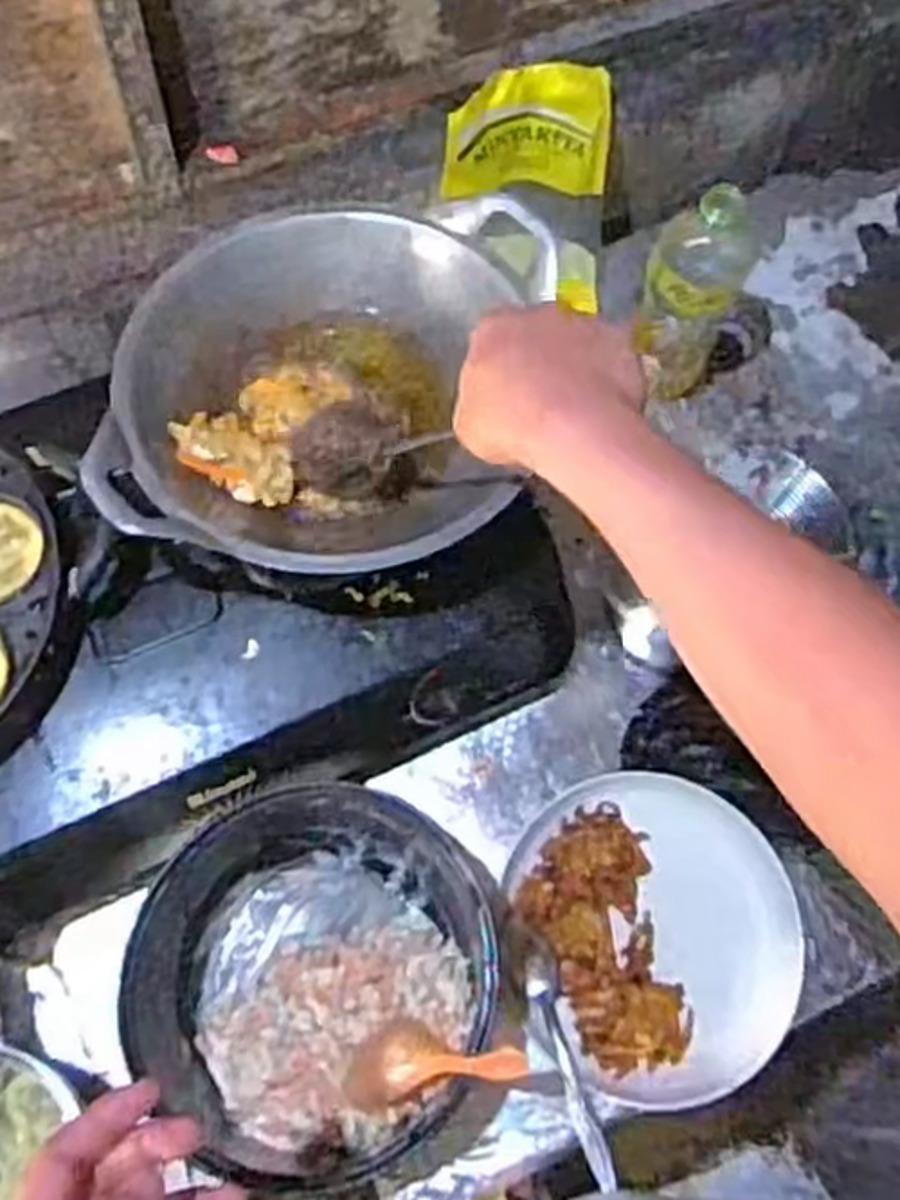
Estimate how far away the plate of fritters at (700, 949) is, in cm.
85.8
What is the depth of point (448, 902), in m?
0.75
